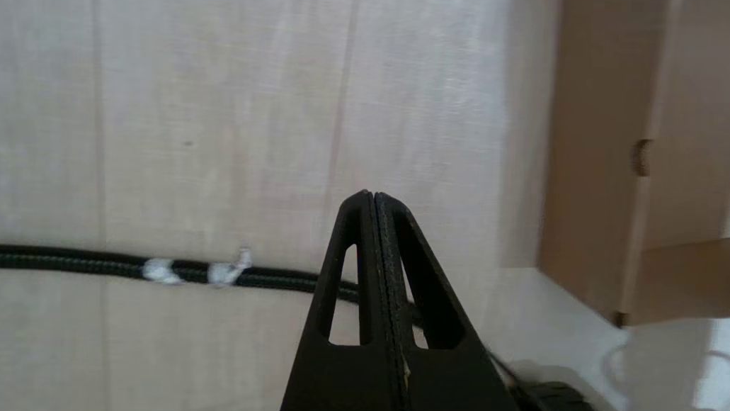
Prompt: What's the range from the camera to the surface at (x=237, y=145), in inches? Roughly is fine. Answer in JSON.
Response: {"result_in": 16}

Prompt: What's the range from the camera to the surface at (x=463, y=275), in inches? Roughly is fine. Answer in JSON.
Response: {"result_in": 20}

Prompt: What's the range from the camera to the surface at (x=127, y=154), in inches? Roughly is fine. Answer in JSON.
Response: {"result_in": 15}

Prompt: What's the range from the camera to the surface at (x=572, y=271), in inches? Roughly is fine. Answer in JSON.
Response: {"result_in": 18}

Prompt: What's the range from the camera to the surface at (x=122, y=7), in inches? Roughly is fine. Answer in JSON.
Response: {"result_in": 14}

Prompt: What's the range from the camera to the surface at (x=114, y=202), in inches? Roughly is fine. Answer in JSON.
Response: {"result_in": 16}

